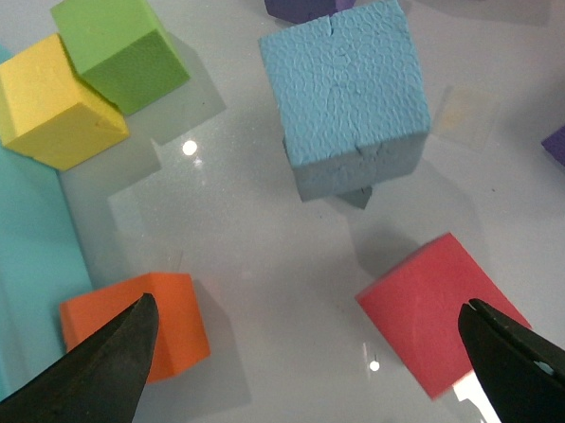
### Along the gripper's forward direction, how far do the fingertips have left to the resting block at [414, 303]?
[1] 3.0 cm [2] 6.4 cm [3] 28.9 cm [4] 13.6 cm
2

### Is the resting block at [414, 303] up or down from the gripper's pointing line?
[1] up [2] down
2

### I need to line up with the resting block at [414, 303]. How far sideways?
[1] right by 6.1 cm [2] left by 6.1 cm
1

